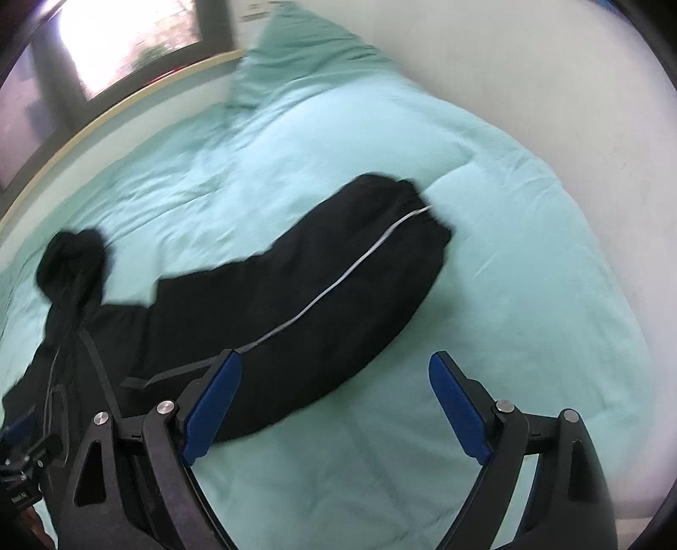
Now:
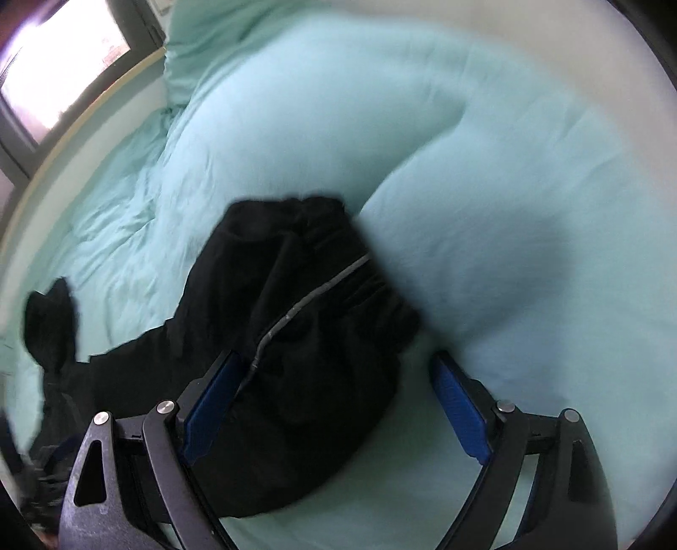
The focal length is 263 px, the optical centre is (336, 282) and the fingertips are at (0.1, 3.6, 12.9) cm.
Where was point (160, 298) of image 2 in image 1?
[238, 244]
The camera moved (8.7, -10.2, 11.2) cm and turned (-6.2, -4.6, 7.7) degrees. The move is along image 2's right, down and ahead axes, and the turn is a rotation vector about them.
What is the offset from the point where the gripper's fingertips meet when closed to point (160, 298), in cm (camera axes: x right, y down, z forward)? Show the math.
Match in image 1: (238, 244)
Lens distortion: too large to triangulate
Depth ≈ 27.1 cm
Right of the camera ≈ -21.5 cm
Down from the camera ≈ 1.9 cm
From the fingertips = (right, down, depth) - fingertips = (-21.5, 1.9, 27.1) - (0.1, 3.6, 12.9) = (-21.6, -1.7, 14.2) cm
Is that point where the fingertips would close? no
